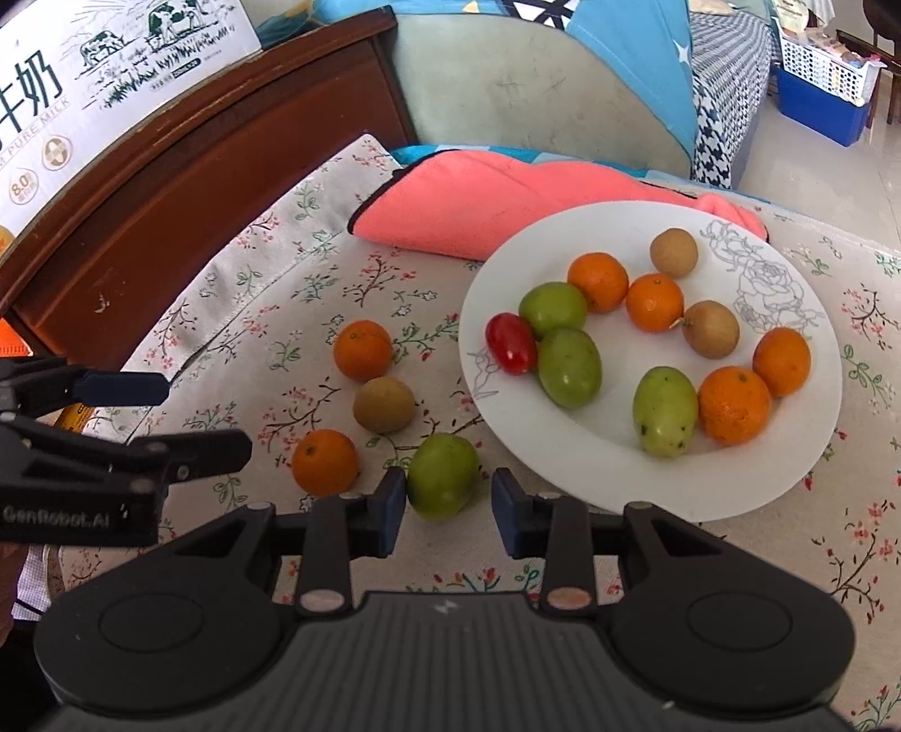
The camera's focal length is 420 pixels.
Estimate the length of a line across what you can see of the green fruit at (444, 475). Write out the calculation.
Physical size: about 3.2 cm
Edge pixels: (444, 433), (444, 519)
Apparent size = 519 - 433 = 86 px
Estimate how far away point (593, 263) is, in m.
0.193
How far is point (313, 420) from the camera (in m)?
0.223
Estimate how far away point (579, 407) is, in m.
0.178
